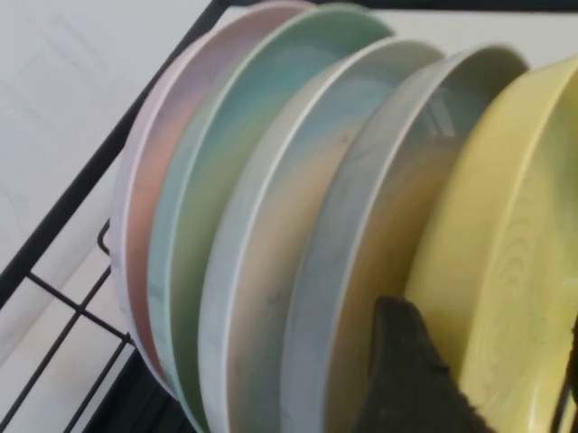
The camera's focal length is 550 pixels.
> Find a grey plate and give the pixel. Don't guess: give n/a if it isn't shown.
(361, 225)
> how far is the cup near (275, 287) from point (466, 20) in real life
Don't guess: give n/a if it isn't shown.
n/a
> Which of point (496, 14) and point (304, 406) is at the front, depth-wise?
Point (304, 406), it seems.
